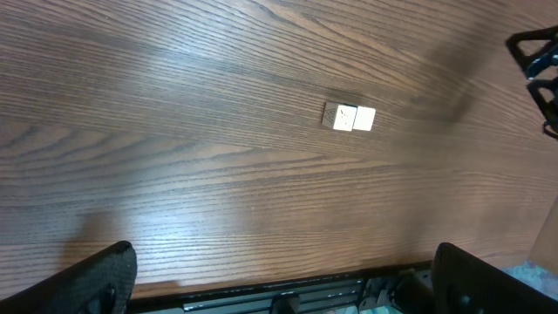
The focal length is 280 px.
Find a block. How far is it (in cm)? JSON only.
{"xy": [340, 113], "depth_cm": 35.0}
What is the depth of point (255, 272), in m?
0.41
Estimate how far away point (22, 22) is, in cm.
22.9
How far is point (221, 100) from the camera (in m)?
0.31
